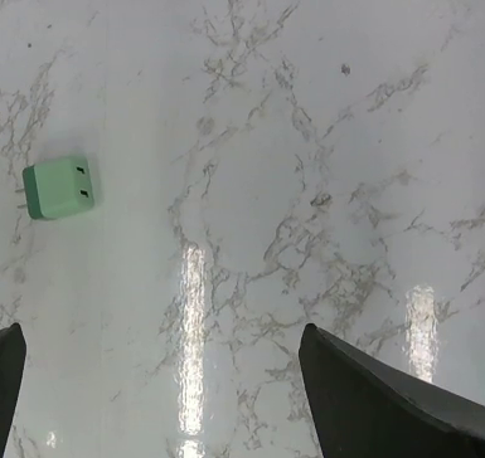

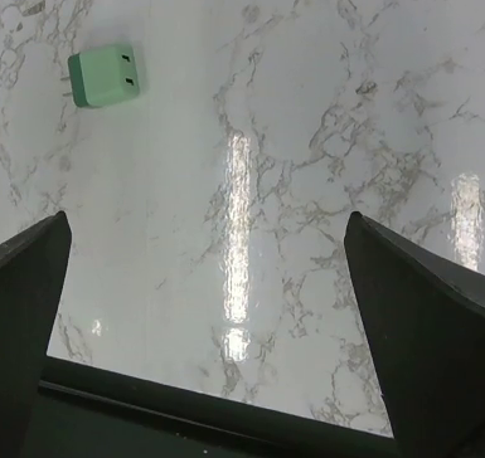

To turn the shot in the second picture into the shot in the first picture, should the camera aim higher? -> yes
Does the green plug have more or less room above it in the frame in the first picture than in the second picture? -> more
